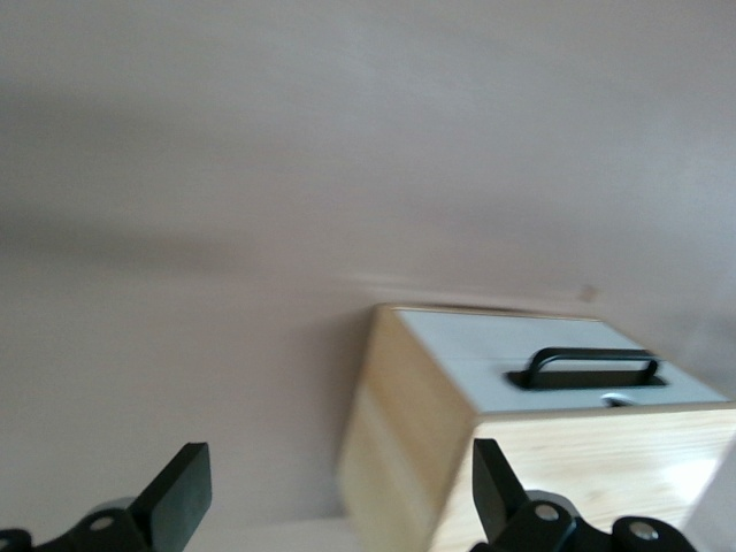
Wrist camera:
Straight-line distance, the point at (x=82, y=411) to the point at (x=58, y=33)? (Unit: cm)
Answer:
Close to 33.2 cm.
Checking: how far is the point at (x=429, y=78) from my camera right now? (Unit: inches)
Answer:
The point at (x=429, y=78) sits about 16.4 in away.
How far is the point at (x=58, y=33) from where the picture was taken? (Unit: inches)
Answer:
Roughly 12.4 in from the viewpoint.
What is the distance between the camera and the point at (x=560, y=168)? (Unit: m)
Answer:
Around 0.506 m.
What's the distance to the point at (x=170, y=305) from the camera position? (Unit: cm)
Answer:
The depth is 42.1 cm.
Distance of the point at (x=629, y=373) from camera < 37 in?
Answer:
Yes.
